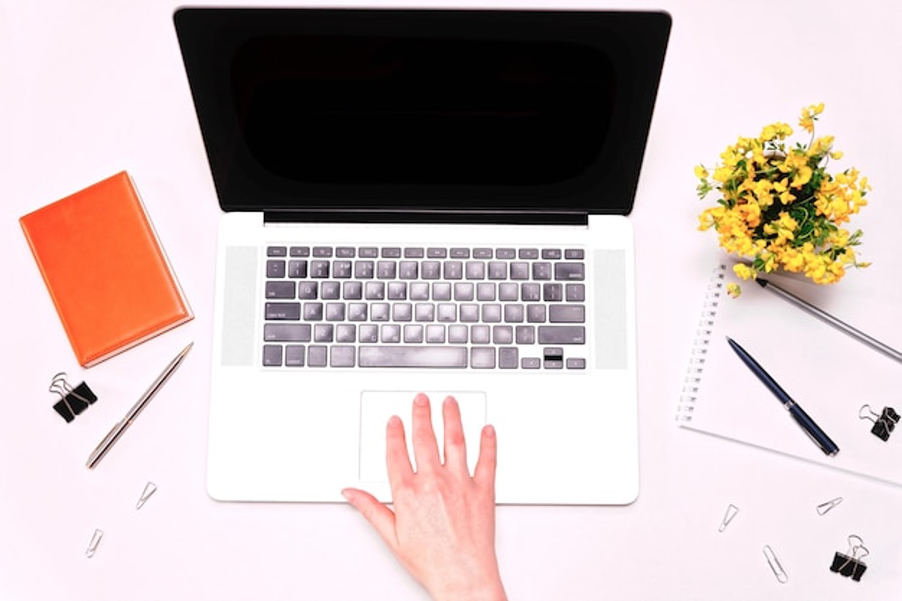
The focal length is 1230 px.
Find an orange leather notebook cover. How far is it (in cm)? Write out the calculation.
Position in the image: (105, 270)
Edges: (75, 193), (136, 343)
Size in the image = √((136 - 75)² + (343 - 193)²) = 162 px
Actual size ≈ 13.6 cm
Distance = focal length · actual size / size in the image = 1230 · 13.6 / 162 = 103.3 cm
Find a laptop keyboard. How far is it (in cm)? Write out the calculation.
Position in the image: (424, 309)
Edges: (265, 306), (585, 309)
Size in the image = √((585 - 265)² + (309 - 306)²) = 320 px
Actual size ≈ 26.5 cm
Distance = focal length · actual size / size in the image = 1230 · 26.5 / 320 = 101.9 cm
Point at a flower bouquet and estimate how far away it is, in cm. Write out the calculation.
Position in the image: (784, 205)
Edges: (721, 153), (866, 265)
Size in the image = √((866 - 721)² + (265 - 153)²) = 183 px
Actual size ≈ 14.6 cm
Distance = focal length · actual size / size in the image = 1230 · 14.6 / 183 = 98.1 cm
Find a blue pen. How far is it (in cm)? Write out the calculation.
Position in the image: (787, 402)
Edges: (726, 337), (834, 454)
Size in the image = √((834 - 726)² + (454 - 337)²) = 159 px
Actual size ≈ 13.1 cm
Distance = focal length · actual size / size in the image = 1230 · 13.1 / 159 = 101.3 cm
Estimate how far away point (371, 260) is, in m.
1.03
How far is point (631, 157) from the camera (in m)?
1.00
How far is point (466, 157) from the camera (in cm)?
99.9
